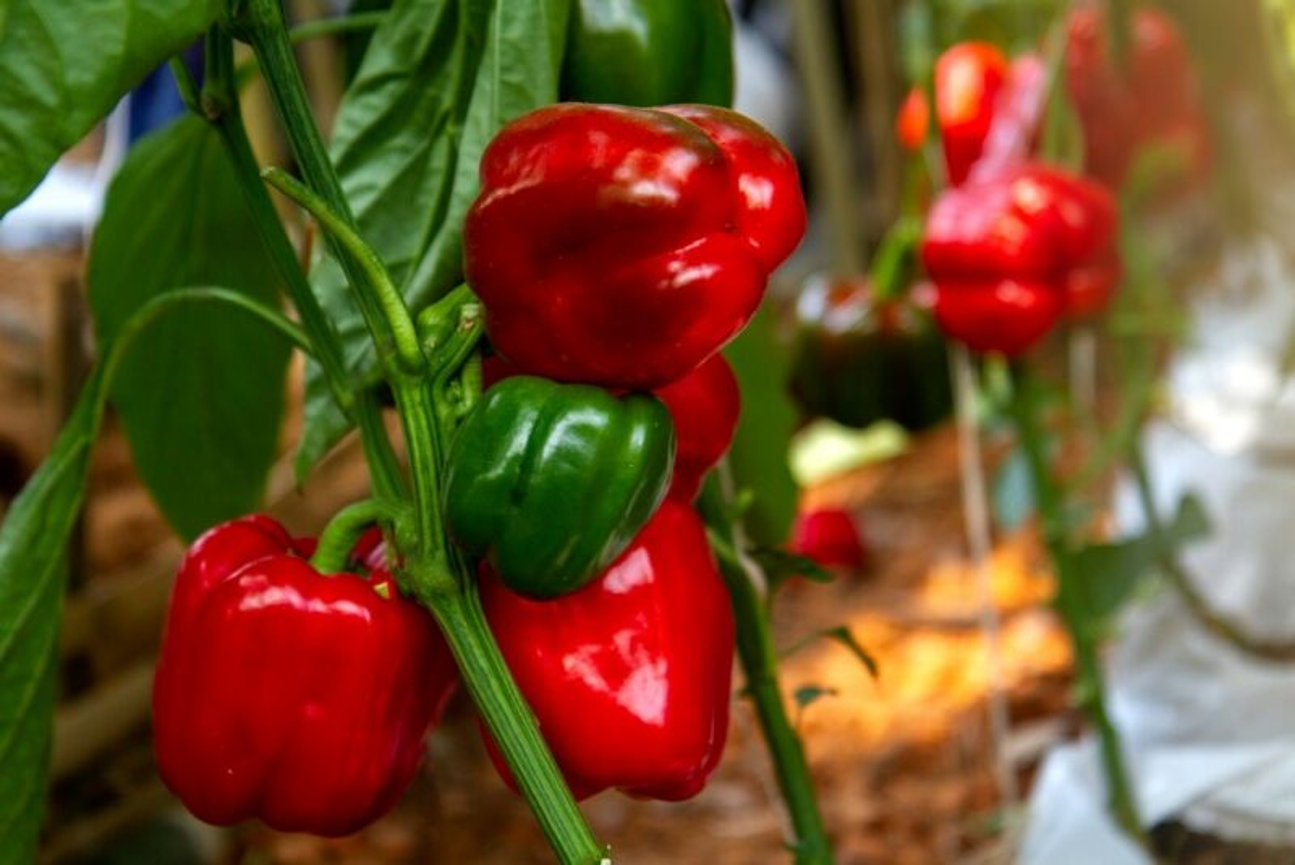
**Question:** How long does the large green leaf @ 193,350 measure from end to end? I need it in centimeters. Digits only.
**Answer:** 13.0

**Question:** Which of these is closer to the viewer: the large green leaf @ 193,350 or the unripe green pepper @ 556,480?
**Answer:** unripe green pepper

**Question:** When you look at this photo, can you tell me which of the two, the ripe red pepper @ 627,237 or the pepper stem @ 1074,609, is positioned farther away from the camera that took it?
**Answer:** pepper stem

**Question:** Distance of the thick stalk @ 428,524 from the lens? I need it in centimeters. Digits only.
**Answer:** 63.3

**Question:** Tell me the width of the ripe red pepper @ 627,237 in the real world. I need it in centimeters. Digits only.
**Answer:** 8.9

